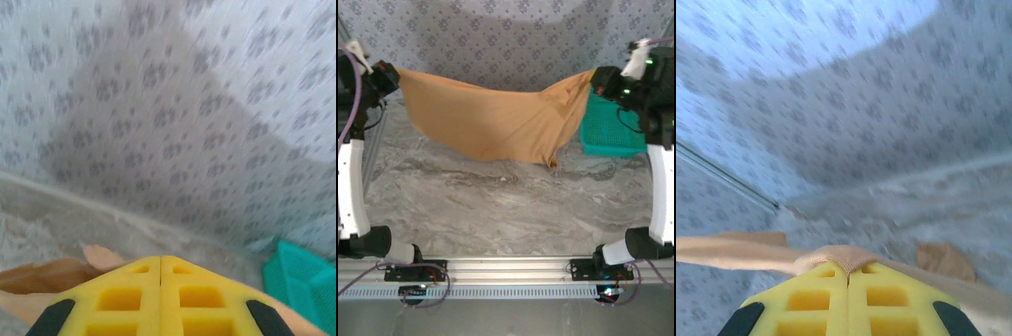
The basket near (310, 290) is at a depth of 886 millimetres.
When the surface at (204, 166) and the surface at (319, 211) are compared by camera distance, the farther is the surface at (319, 211).
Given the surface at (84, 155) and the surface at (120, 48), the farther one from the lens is the surface at (84, 155).
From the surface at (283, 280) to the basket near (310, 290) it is 251 millimetres.
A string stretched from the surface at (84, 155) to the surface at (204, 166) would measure 262 millimetres.
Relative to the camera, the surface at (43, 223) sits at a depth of 568 millimetres.
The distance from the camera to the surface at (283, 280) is 715 millimetres.
